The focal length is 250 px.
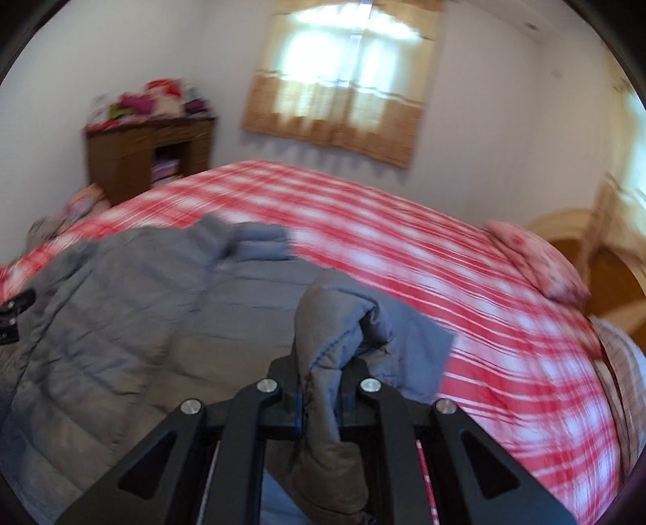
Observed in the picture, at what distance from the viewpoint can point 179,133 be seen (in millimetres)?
1508

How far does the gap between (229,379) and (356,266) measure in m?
0.349

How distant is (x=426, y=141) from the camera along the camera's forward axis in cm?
164.5

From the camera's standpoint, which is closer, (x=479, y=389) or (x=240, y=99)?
(x=479, y=389)

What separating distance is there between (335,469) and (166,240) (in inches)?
16.63

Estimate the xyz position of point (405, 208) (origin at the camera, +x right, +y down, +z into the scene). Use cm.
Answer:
(41.3, -31.1, 103.5)

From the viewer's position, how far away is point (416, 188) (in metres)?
1.880

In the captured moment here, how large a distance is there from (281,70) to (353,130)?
32.63 inches

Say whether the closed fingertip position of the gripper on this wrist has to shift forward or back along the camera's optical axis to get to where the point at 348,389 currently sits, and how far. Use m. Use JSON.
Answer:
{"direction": "back", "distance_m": 0.053}

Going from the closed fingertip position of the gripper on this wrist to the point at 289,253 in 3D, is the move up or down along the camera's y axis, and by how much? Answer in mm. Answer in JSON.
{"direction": "up", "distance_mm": 78}

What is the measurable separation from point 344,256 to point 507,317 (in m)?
0.438

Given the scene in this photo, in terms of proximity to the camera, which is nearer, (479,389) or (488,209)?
(479,389)

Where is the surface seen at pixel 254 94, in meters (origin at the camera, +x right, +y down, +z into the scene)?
(-0.516, -1.574, 1.668)

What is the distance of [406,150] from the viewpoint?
5.590ft

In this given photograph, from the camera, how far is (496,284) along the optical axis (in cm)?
60.8

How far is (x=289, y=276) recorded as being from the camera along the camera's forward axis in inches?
15.08

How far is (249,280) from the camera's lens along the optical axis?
357 millimetres

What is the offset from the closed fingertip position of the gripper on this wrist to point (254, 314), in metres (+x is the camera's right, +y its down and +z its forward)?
(-0.076, 0.011, 0.175)

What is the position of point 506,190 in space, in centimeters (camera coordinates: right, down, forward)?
(169.0, -76.8, 160.2)

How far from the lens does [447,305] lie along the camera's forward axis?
45.5cm

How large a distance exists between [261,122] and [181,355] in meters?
2.138

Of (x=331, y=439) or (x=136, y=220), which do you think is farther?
(x=136, y=220)

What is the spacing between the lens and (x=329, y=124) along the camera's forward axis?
1.714 metres

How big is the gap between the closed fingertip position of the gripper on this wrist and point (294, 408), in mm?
59

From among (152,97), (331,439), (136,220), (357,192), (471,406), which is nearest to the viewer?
(331,439)

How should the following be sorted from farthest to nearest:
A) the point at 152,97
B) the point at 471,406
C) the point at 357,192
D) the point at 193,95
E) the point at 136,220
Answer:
1. the point at 193,95
2. the point at 152,97
3. the point at 357,192
4. the point at 136,220
5. the point at 471,406

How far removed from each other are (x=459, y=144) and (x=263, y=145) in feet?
5.569
